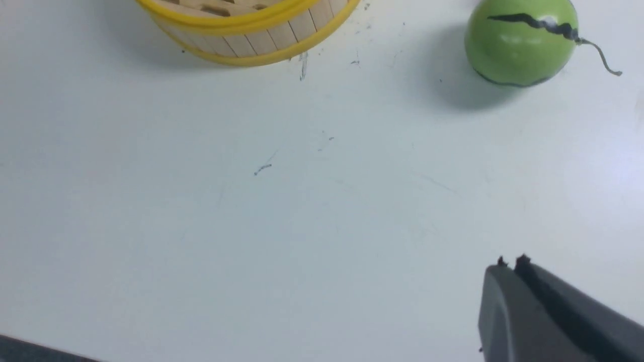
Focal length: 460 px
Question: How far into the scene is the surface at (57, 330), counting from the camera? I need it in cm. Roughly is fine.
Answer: The depth is 39 cm.

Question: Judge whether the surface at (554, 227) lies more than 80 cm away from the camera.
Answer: No.

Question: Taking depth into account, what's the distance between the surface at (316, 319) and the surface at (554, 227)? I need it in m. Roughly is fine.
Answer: Best guess: 0.19 m.

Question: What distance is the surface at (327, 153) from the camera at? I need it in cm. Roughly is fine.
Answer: Approximately 38 cm.

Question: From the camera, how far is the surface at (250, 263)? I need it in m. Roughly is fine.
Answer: 0.37 m.

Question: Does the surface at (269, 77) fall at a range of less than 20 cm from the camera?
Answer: No.

